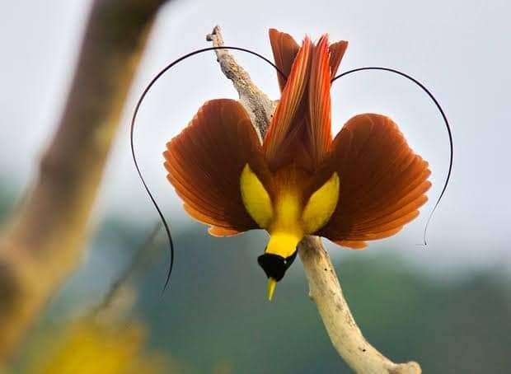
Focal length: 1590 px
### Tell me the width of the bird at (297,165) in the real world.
0.29 m

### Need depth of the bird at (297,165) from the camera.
1.73 m

